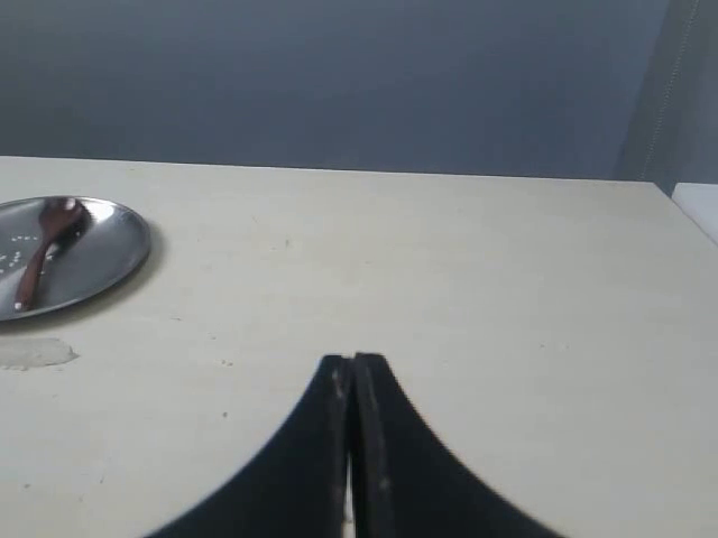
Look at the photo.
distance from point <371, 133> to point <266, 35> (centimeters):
22
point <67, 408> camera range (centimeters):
37
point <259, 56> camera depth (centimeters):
85
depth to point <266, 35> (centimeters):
83
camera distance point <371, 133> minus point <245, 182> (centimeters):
27
